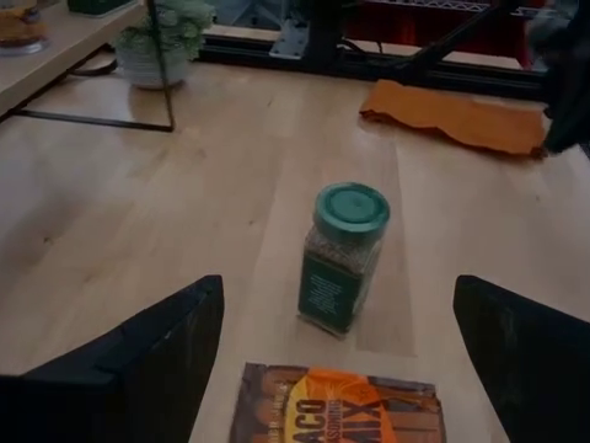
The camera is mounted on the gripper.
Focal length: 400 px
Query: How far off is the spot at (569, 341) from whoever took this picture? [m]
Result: The camera sees the spot at (569, 341) at a depth of 0.067 m.
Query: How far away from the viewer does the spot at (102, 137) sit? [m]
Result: From where the picture was taken, the spot at (102, 137) is about 0.468 m away.
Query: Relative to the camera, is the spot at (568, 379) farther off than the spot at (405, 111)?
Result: nope
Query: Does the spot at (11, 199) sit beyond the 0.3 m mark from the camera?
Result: yep
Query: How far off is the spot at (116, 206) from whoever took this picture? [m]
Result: From the viewpoint of this photo, the spot at (116, 206) is 0.381 m away.
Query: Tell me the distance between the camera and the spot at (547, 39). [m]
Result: In camera coordinates, the spot at (547, 39) has a depth of 0.345 m.
